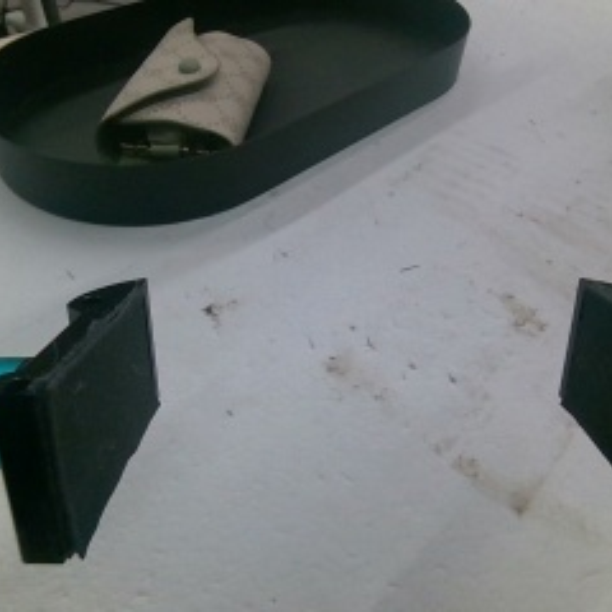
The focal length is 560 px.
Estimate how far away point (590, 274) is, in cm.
22.9
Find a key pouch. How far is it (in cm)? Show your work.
Position in the image: (177, 116)
Edges: (131, 79), (248, 122)
Apparent size = √((248 − 131)² + (122 − 79)²) = 125 px
True size ≈ 5.7 cm
Distance from the camera = focal length × true size / apparent size = 560 × 5.7 / 125 = 25.5 cm
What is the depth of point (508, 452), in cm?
17.1
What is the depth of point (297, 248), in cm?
23.0
